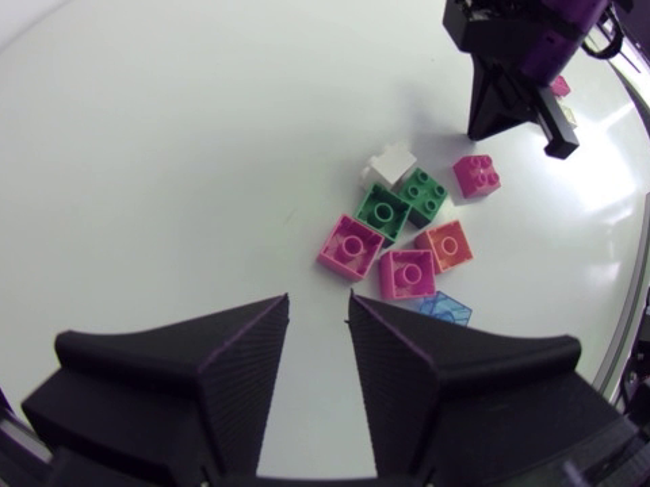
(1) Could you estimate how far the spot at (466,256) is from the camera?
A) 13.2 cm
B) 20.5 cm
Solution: B
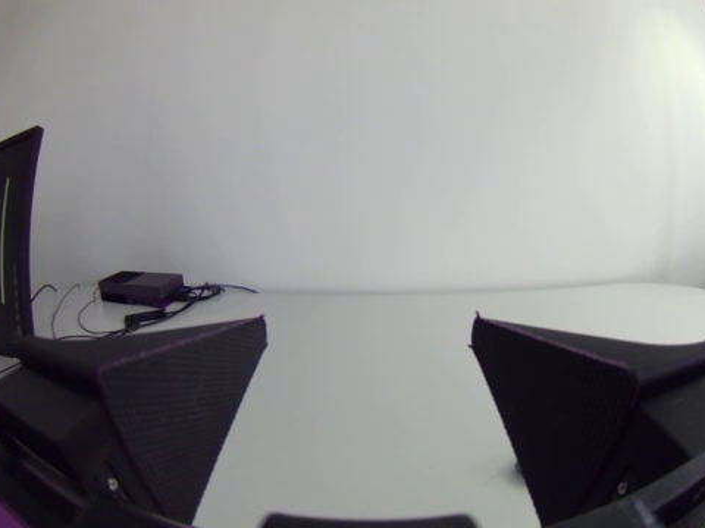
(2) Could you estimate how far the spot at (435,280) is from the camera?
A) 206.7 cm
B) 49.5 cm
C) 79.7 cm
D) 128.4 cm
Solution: C
